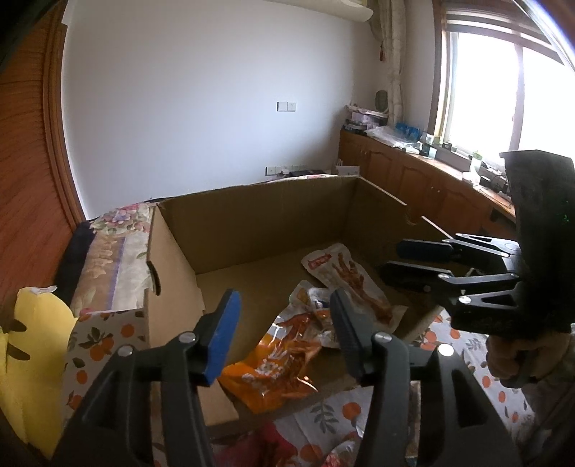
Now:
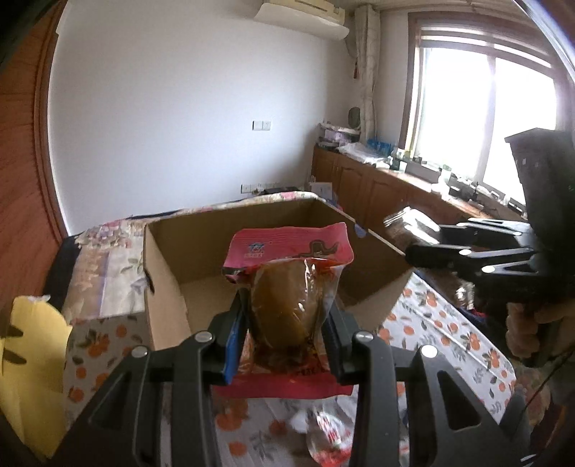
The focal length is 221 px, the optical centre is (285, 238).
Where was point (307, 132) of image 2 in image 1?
[334, 114]
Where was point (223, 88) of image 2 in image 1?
[245, 69]
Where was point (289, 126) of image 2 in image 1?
[315, 107]
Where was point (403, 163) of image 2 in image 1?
[432, 150]
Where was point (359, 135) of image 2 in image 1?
[387, 118]
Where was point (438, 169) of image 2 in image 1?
[469, 157]
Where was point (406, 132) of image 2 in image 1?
[435, 118]
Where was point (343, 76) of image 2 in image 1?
[369, 58]
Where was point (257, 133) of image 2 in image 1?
[282, 114]
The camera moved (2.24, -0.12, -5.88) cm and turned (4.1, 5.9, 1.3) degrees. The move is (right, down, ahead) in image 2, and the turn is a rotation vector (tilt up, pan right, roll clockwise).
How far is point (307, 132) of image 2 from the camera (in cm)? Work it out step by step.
Match in image 1: (334, 114)
Lens distortion: too large to triangulate
Depth ~ 203.1 cm
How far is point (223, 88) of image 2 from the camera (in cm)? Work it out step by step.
Match in image 1: (245, 69)
Lens distortion: too large to triangulate
Depth ~ 146.6 cm
